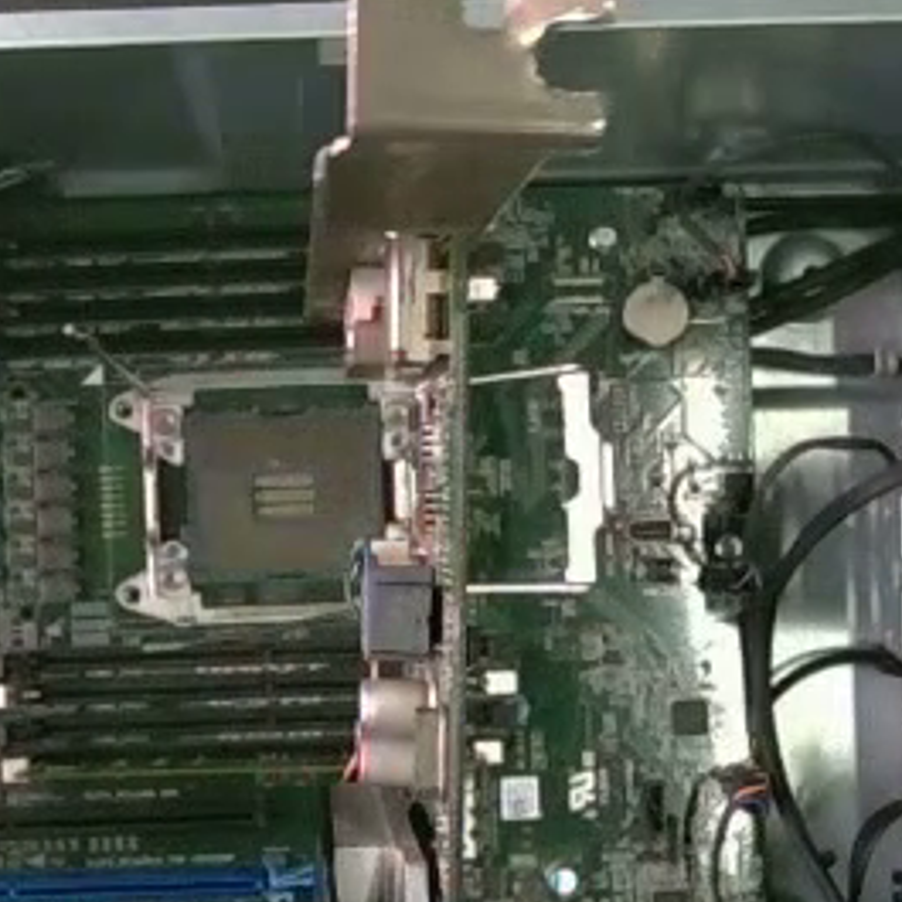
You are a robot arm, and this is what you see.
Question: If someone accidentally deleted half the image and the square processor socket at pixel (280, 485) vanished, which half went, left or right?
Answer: Left

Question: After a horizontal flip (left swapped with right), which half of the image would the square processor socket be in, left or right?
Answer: Right

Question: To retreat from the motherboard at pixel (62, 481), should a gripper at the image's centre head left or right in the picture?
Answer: Right

